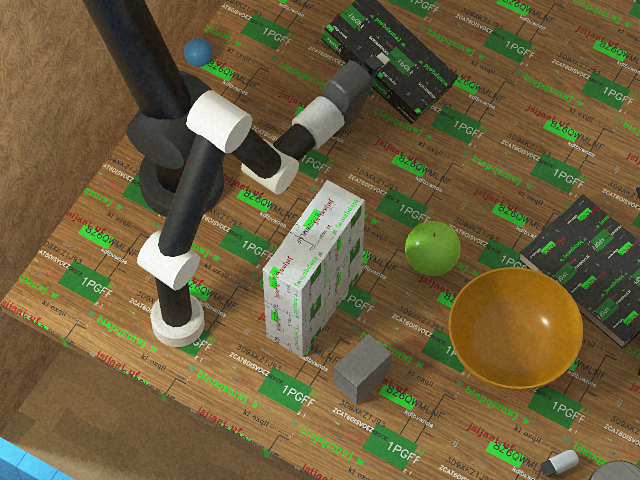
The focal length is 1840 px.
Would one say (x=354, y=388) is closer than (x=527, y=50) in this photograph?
Yes

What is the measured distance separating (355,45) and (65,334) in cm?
57.7

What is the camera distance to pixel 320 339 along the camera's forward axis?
2.530 meters

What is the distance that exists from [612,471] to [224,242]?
0.652 m

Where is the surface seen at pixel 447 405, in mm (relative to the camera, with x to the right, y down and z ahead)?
(172, 223, 2483)

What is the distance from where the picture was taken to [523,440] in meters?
2.459

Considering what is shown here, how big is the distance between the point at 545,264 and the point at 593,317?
0.100 m

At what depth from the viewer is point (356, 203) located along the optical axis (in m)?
2.398

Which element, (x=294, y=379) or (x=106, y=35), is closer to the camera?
(x=106, y=35)

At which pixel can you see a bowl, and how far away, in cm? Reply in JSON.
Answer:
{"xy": [515, 328], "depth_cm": 253.3}

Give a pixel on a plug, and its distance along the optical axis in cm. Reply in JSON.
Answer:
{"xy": [560, 463], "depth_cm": 242.6}

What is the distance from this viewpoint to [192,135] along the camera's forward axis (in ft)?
8.064

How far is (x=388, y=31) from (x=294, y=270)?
463 millimetres

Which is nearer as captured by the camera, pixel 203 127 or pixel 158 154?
pixel 203 127

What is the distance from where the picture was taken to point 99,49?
2746mm

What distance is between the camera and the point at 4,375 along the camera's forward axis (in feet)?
9.877

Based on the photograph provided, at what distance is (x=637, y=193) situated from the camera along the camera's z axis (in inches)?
103.89

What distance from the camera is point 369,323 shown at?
2541 mm

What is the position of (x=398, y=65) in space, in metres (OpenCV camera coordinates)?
(0.112, -0.248, 2.622)
